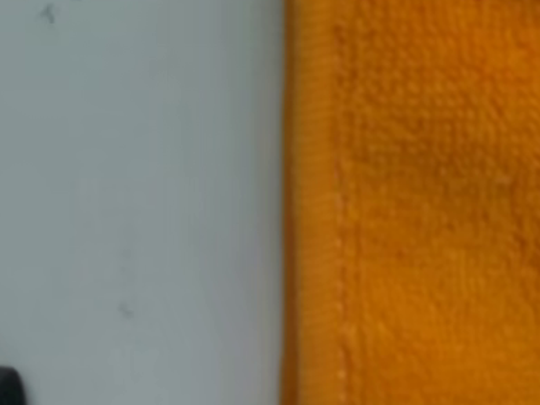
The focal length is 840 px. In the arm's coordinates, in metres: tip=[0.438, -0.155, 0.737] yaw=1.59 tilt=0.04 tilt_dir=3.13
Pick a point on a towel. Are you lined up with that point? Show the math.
Towel: pixel (532, 7)
Spot straight below the gripper: (354, 367)
Offset right in the picture ≈ 0.021 m
Offset up in the picture ≈ 0.052 m
Picture right, in the arm's axes = (cos(yaw), sin(yaw)) = (cos(1.59), sin(1.59)) = (-0.019, 1.000)
Picture up, in the arm's axes = (-sin(yaw), cos(yaw)) = (-1.000, -0.019)
Move = offset right * picture right + offset up * picture up = 0.021 * (-0.019, 1.000) + 0.052 * (-1.000, -0.019) = (-0.052, 0.020) m
New position = tip + move = (0.438, -0.155) + (-0.052, 0.020) = (0.386, -0.135) m
Distance to move = sqrt((-0.052)^2 + 0.020^2) = 0.056 m
Lined up (within 0.02 m)? 0.056 >= 0.02, so no
